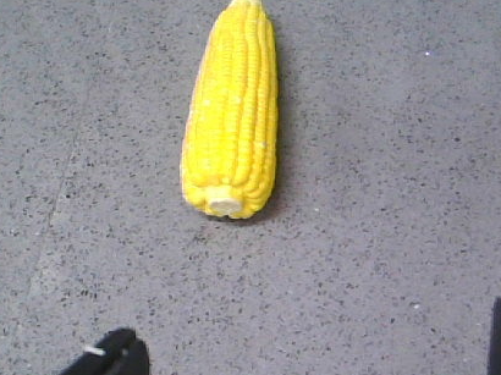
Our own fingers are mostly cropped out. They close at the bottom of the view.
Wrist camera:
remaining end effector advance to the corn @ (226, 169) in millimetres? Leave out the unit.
196
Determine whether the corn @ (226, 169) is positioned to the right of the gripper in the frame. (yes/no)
no
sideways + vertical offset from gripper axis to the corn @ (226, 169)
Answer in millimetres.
48 left, 21 down
